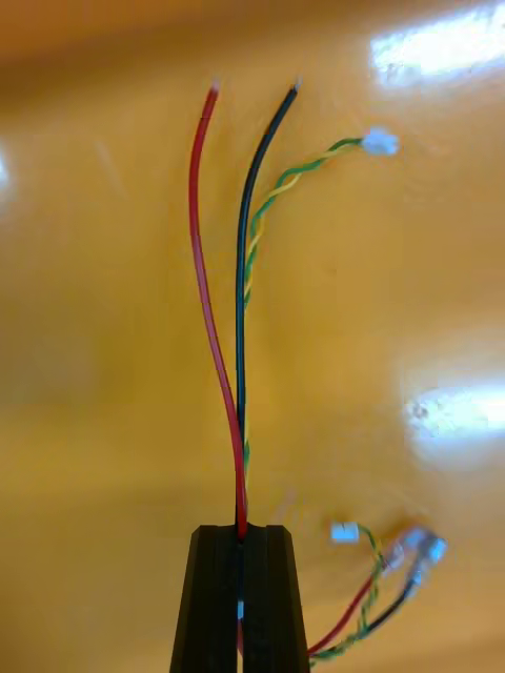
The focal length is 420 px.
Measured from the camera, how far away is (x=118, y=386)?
0.366ft

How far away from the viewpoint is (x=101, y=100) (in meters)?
0.086

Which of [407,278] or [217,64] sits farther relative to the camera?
[407,278]

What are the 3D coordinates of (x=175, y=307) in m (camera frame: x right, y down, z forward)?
(-0.017, -0.007, 0.104)

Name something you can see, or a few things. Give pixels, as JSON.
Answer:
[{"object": "red cable", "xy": [199, 264]}, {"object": "black cable", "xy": [241, 265]}]

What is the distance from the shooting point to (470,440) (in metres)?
0.127

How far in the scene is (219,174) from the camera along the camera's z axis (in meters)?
0.093

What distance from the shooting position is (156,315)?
4.12 inches

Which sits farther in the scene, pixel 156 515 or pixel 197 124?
pixel 156 515

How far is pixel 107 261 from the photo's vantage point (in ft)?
0.323

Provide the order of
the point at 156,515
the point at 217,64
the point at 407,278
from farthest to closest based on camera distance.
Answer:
the point at 156,515 → the point at 407,278 → the point at 217,64

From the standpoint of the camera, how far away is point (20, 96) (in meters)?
0.084

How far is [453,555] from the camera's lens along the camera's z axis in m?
0.147

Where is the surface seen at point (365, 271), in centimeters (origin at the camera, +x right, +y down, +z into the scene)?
(3.1, -1.6, 10.4)

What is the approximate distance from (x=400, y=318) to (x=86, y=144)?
86 millimetres

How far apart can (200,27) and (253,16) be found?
0.035 feet

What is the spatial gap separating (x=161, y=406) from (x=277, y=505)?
5.1 cm
